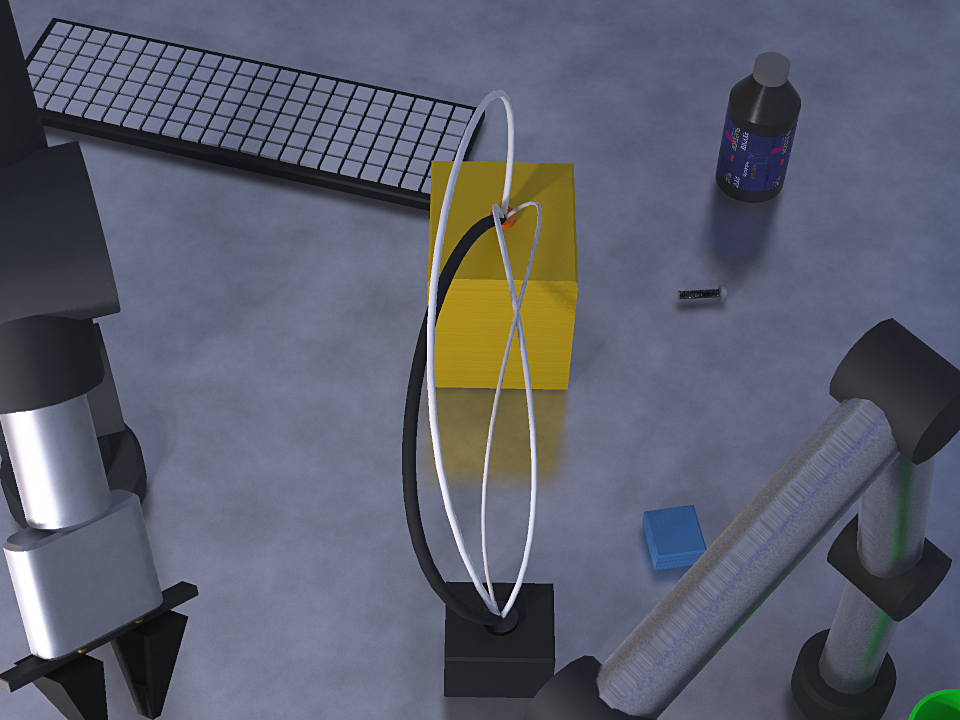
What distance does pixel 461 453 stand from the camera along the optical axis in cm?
142.4

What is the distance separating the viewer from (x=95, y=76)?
166.1 centimetres

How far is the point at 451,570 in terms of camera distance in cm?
135.6

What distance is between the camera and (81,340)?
0.828 meters

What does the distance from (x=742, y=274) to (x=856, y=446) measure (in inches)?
24.70

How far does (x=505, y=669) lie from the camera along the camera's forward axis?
4.118 ft

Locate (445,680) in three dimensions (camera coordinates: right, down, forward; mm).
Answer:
(-25, 229, 1268)

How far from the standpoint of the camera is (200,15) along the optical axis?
5.717ft

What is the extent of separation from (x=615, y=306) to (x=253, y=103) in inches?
15.61

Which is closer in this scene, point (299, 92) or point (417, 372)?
point (417, 372)

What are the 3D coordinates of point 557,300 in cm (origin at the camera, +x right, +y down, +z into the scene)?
(6.0, -4.6, 137.5)

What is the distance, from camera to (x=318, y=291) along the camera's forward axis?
5.007ft

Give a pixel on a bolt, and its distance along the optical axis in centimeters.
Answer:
[705,293], 152.1 centimeters

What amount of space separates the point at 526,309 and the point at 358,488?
0.635ft

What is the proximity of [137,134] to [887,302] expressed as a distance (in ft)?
2.255

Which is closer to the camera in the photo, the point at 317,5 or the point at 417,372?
the point at 417,372

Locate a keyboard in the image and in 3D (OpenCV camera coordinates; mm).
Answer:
(245, 112), at (-216, -228, 1636)

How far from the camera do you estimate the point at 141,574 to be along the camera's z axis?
0.886 m

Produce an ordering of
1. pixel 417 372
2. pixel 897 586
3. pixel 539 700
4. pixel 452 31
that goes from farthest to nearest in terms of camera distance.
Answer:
1. pixel 452 31
2. pixel 417 372
3. pixel 897 586
4. pixel 539 700
